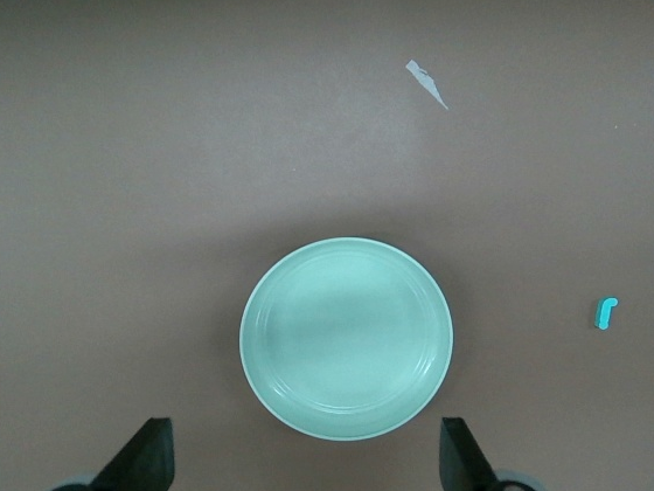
Point (x=582, y=201) has a depth from the camera of 425 mm.
Point (x=94, y=409) has a depth from the camera of 452 mm.
Point (x=294, y=244) has a depth from the camera of 430 mm.
Point (x=519, y=76) has a depth from the camera of 408 mm.
Point (x=297, y=151) has a depth from the camera of 417 mm.
